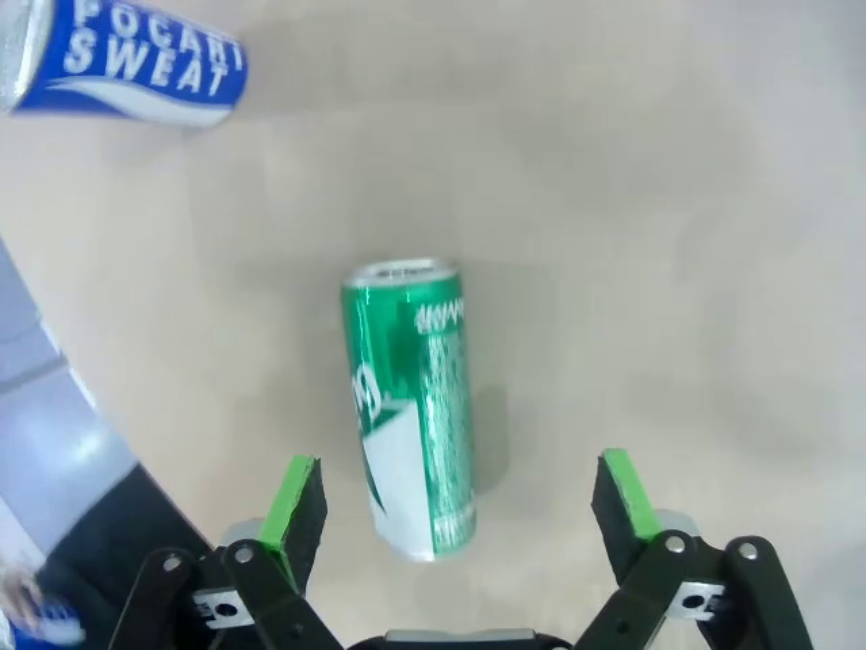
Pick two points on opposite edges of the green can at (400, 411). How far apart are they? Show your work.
Real size ≈ 4.9 cm
Edge pixels: (358, 416), (470, 405)
Size in the image = √((470 − 358)² + (416 − 405)²) = 113 px
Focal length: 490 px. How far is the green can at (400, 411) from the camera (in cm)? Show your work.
Distance from the camera = focal length × real size / size in the image = 490 × 4.9 / 113 = 21.2 cm
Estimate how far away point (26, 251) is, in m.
0.29
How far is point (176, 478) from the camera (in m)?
0.30
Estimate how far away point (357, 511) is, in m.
0.27
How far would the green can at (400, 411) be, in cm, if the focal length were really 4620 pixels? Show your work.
Distance from the camera = focal length × real size / size in the image = 4620 × 4.9 / 113 = 200.3 cm
